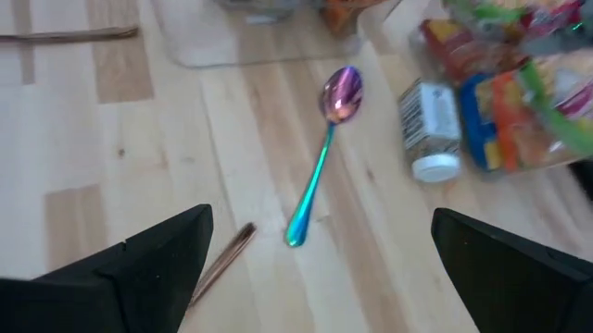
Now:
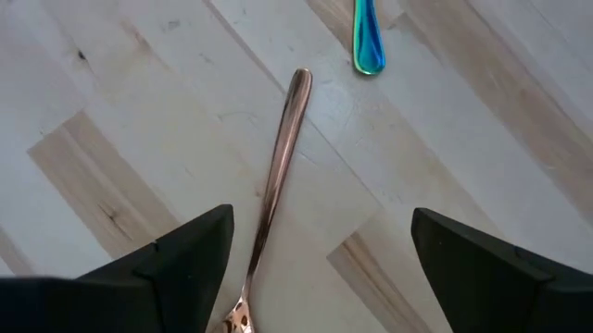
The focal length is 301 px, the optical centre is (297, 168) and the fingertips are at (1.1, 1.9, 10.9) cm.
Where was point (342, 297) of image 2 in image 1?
out of view
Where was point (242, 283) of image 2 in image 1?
out of view
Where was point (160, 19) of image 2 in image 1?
[183, 154]
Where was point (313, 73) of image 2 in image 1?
[258, 228]
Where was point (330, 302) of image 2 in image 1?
out of view
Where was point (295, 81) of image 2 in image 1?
[244, 228]
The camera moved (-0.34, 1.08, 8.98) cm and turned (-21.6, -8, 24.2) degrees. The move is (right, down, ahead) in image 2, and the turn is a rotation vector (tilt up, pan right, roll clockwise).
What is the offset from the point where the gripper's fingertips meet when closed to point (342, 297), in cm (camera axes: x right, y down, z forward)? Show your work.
In image 1: out of view, so can't triangulate
Estimated depth ≈ 16.7 cm
Right of the camera = (x − centre x) × depth / focal length = (342 − 297) × 16.7 / 301 = 2.5 cm
Down from the camera = (y − centre y) × depth / focal length = (297 − 168) × 16.7 / 301 = 7.2 cm
Offset = (right, down, depth) − fingertips = (2.5, 7.2, 16.7) − (1.1, 1.9, 10.9) = (1.4, 5.3, 5.8) cm
Between the fingers? no
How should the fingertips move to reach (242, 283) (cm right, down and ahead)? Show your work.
In image 1: out of view, so can't triangulate
Estimated depth ≈ 16.5 cm
Right of the camera = (x − centre x) × depth / focal length = (242 − 297) × 16.5 / 301 = -3.0 cm
Down from the camera = (y − centre y) × depth / focal length = (283 − 168) × 16.5 / 301 = 6.3 cm
Offset = (right, down, depth) − fingertips = (-3.0, 6.3, 16.5) − (1.1, 1.9, 10.9) = (-4.1, 4.4, 5.6) cm
Between the fingers? no
